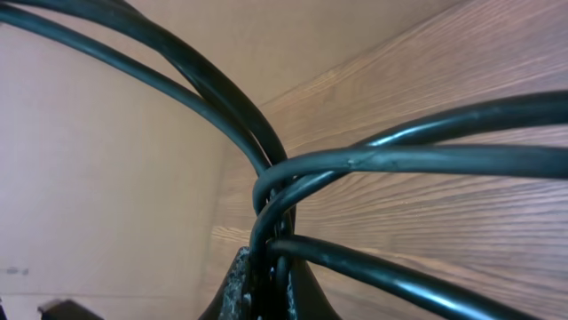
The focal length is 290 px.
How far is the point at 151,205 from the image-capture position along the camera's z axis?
0.856m

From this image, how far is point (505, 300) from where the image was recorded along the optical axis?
0.295 meters

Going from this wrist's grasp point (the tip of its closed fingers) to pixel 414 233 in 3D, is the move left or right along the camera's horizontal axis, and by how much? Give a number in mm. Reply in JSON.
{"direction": "right", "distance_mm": 182}

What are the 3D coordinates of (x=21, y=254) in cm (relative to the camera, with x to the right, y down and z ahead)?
(-61.3, 22.7, 67.4)

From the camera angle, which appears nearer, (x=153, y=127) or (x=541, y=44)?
(x=541, y=44)

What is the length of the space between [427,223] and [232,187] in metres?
0.629

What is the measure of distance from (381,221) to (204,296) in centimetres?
65.0

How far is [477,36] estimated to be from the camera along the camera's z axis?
395mm

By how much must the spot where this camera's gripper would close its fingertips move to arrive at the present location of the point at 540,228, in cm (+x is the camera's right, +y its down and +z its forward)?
(26.2, 3.5, 19.4)

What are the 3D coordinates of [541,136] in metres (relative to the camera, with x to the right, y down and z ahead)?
(0.280, -0.024, 0.307)

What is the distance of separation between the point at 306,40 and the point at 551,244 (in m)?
0.485

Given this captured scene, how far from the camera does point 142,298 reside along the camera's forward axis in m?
0.811

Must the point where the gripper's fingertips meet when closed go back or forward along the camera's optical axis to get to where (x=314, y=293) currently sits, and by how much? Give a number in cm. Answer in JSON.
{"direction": "back", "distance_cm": 2.9}

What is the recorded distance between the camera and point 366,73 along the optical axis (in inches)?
21.67

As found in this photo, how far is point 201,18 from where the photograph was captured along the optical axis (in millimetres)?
566

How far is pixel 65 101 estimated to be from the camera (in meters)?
0.765

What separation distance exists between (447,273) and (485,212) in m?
0.085

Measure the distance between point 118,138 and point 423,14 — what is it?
2.663ft

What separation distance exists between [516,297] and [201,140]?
0.877 metres

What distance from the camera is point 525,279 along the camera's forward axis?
11.30 inches

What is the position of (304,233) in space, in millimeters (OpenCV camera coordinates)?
(47, 149, 574)

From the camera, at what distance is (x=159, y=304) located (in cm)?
83.3

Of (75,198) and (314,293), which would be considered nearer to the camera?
(314,293)

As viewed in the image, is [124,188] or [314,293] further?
[124,188]

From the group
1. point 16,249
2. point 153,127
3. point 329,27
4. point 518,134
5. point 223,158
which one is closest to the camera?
point 518,134

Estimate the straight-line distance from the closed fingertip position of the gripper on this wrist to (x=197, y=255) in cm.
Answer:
90.4

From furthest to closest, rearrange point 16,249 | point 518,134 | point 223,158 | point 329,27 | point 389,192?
point 223,158
point 16,249
point 329,27
point 389,192
point 518,134
